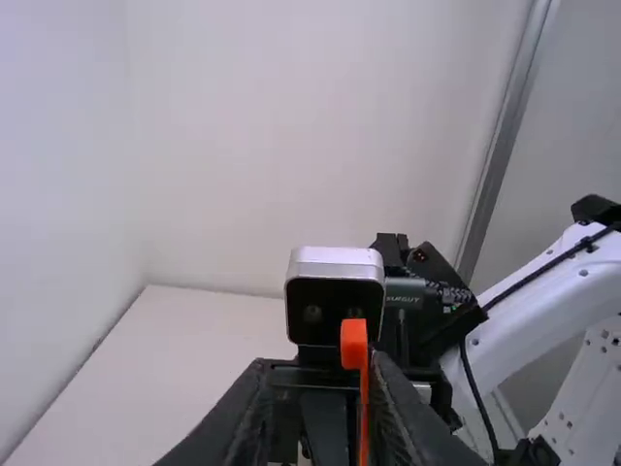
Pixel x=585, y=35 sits 72.0 centimetres from the camera.
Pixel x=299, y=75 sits 76.7 centimetres from the camera.
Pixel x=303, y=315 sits 17.8 centimetres from the camera.
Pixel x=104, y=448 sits 56.4 centimetres from the camera.
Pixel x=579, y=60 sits 73.8 centimetres from the camera.
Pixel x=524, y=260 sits 92.8 centimetres from the camera.
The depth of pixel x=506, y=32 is 73.3 centimetres.
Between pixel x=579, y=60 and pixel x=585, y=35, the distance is 4.3 centimetres.
